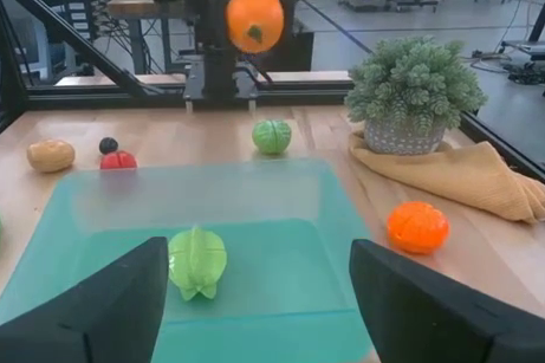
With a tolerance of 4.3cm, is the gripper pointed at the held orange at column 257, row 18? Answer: No.
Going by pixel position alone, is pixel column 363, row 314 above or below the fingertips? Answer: Below.
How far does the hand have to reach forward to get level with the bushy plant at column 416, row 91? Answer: 32.6cm.
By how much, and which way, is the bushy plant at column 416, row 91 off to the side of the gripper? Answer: Right: 19.5cm.
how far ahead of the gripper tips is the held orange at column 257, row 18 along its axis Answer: 27.4cm.
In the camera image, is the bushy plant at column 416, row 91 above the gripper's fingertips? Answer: Yes.
